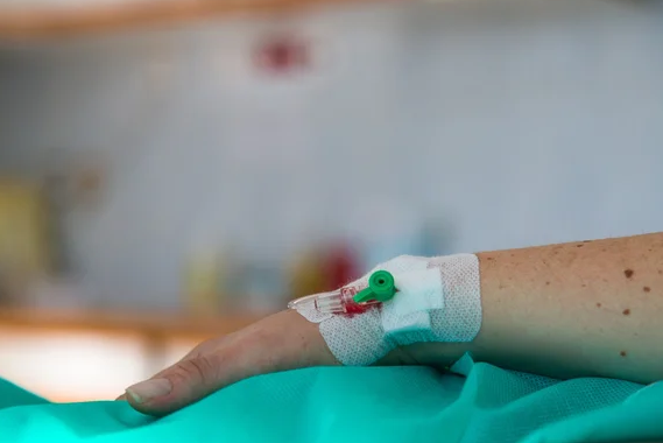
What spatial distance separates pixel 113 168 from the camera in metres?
2.69

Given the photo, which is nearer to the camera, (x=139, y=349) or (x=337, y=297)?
(x=337, y=297)

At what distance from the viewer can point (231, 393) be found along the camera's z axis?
540 mm

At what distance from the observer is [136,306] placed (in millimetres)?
2680

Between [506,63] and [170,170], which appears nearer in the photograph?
[506,63]

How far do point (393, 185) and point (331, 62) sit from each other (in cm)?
43

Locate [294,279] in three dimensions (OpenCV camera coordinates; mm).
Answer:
(-115, 178, 2396)

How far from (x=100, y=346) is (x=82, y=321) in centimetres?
10

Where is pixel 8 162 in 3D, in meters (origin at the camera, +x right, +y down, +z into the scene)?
(-1.21, -0.22, 2.91)

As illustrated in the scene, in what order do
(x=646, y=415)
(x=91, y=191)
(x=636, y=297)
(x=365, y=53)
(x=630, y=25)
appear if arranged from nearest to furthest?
(x=646, y=415) → (x=636, y=297) → (x=630, y=25) → (x=365, y=53) → (x=91, y=191)

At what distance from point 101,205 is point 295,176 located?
763 millimetres

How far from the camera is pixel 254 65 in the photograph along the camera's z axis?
249cm

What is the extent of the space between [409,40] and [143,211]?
1.08m

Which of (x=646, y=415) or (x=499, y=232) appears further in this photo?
(x=499, y=232)

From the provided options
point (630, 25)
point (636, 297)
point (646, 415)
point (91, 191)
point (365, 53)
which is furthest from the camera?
point (91, 191)

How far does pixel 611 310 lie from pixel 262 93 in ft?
6.58

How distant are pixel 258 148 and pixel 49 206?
2.87 ft

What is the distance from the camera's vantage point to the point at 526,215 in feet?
6.89

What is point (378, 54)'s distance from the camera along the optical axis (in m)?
2.29

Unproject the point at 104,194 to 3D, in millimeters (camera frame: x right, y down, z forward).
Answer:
(-801, -97, 2729)

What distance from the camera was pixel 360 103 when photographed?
2318 mm

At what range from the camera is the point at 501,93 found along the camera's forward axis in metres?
2.10

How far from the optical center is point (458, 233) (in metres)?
2.21
